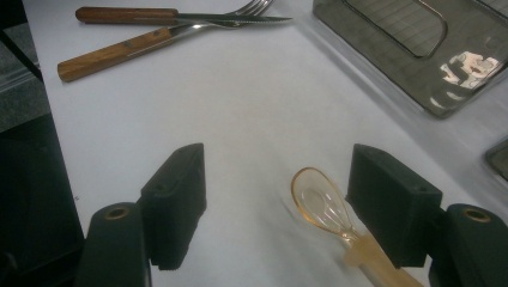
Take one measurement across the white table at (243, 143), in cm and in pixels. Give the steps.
Actual span ~ 30.7 cm
Edge pixels: (60, 143), (491, 143)
Span in pixels = 491 - 60 = 431 px
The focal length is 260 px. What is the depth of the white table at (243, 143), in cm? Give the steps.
Depth = focal length * actual span / span in pixels = 260 * 30.7 / 431 = 18.5 cm
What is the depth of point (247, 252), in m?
0.15
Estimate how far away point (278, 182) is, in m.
0.17
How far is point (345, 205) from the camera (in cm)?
16.3
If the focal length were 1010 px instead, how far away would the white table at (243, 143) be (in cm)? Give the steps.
Depth = focal length * actual span / span in pixels = 1010 * 30.7 / 431 = 71.9 cm
